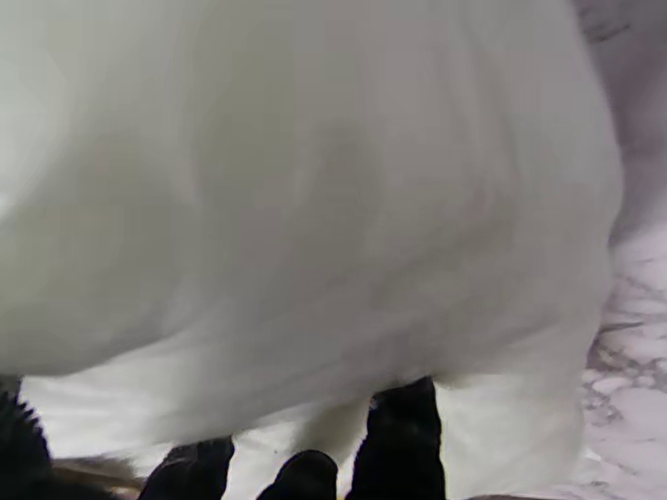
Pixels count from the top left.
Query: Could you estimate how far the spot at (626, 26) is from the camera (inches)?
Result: The depth is 5in.
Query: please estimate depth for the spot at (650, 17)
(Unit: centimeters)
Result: I'd say 14cm.
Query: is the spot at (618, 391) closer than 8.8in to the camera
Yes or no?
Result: No
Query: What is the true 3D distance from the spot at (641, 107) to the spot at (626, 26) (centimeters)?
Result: Somewhere around 3cm.
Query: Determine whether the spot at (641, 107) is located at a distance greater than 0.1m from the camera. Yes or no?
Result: Yes
